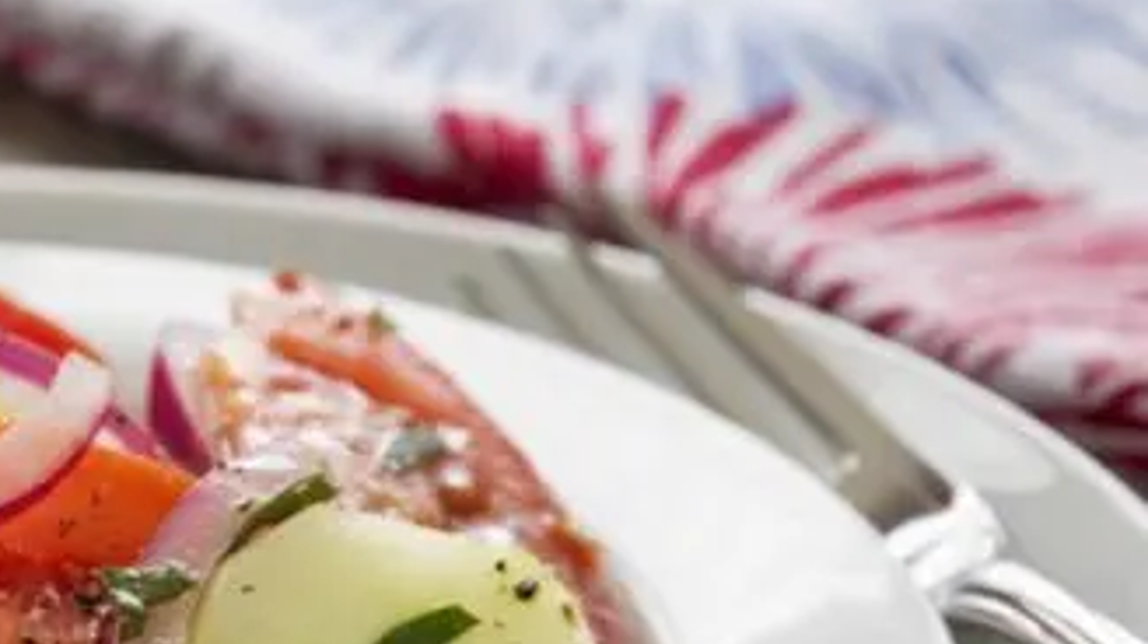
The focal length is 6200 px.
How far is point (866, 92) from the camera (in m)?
0.836
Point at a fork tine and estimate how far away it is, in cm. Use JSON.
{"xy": [782, 362], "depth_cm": 70.7}
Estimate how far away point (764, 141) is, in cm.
81.8
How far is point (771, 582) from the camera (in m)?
0.637
